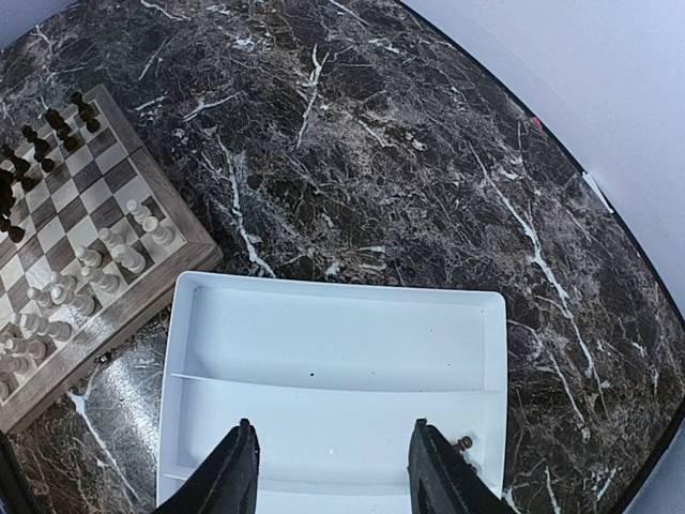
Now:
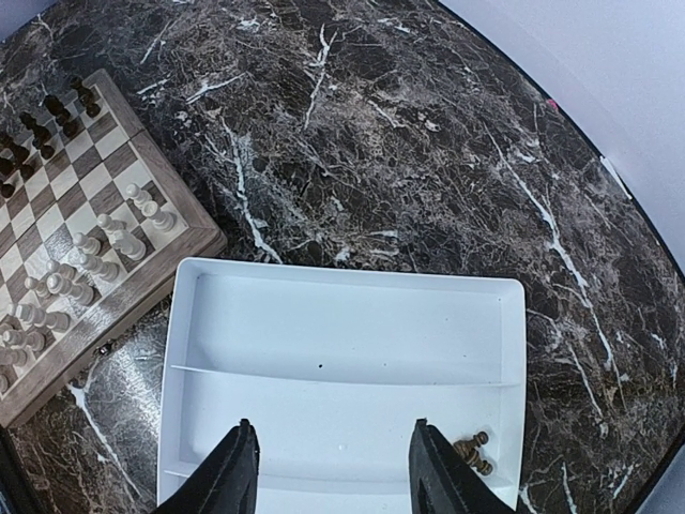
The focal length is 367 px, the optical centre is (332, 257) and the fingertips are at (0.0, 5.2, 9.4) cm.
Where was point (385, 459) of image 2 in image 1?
[374, 462]
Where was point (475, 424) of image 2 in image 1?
[460, 429]
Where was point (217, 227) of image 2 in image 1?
[214, 242]
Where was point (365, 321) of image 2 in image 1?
[355, 332]
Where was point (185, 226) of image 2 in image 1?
[183, 241]
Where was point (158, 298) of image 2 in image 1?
[157, 309]
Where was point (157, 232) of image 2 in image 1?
[157, 247]
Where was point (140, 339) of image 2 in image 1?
[139, 349]
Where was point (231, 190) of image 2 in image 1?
[227, 206]
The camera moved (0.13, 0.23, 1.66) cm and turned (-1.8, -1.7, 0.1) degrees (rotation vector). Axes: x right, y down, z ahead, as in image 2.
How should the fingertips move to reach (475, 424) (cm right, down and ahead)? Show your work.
Same point in image 1: (460, 429)
Lens distortion: too large to triangulate
Depth ≈ 25.9 cm
Right of the camera ≈ 11.5 cm
Down from the camera ≈ 13.4 cm
From the fingertips = (right, down, depth) - fingertips = (11.5, 13.4, 25.9) - (0.0, 5.2, 9.4) = (11.5, 8.2, 16.5) cm
Between the fingers? no
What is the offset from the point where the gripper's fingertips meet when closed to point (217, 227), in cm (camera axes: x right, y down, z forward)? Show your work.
Same point in image 1: (214, 242)
Lens distortion: small
Without the rotation = (214, 242) rotated by (1.8, 1.7, -0.1) degrees = (226, 231)
Disparity in x = 226 - 217 = 9 px, too small to triangulate
Depth ≈ 27.9 cm
Right of the camera ≈ -9.0 cm
Down from the camera ≈ -2.4 cm
From the fingertips = (right, down, depth) - fingertips = (-9.0, -2.4, 27.9) - (0.0, 5.2, 9.4) = (-9.0, -7.6, 18.5) cm
Between the fingers? no
